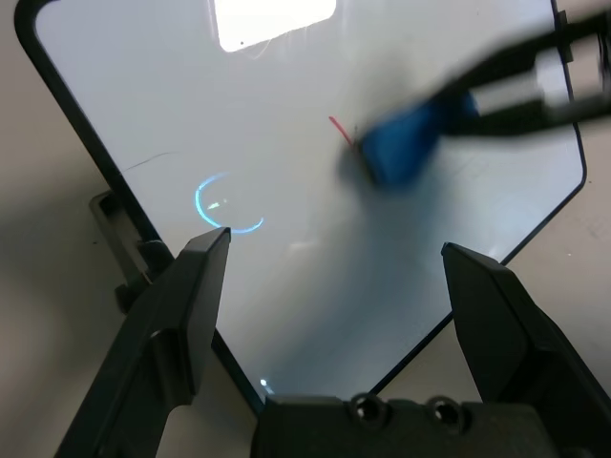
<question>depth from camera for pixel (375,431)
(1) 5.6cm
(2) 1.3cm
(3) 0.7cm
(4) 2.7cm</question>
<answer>1</answer>
